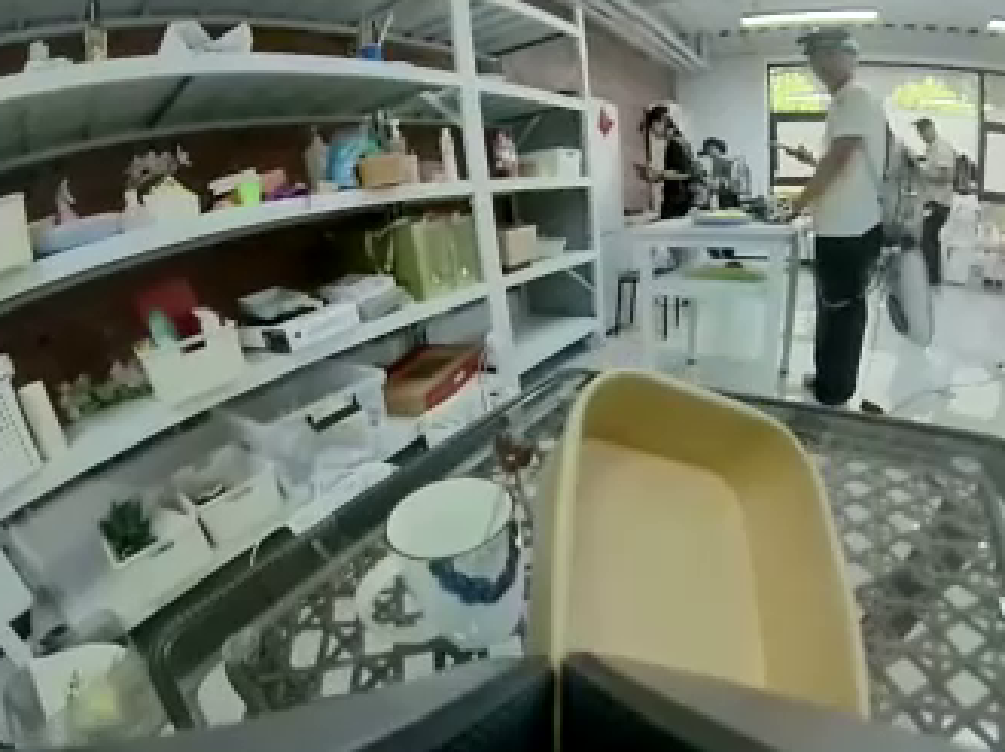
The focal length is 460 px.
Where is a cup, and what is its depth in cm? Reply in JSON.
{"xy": [455, 555], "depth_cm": 23.8}
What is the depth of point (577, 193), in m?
2.454
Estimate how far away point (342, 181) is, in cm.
129.6
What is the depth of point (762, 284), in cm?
154.5
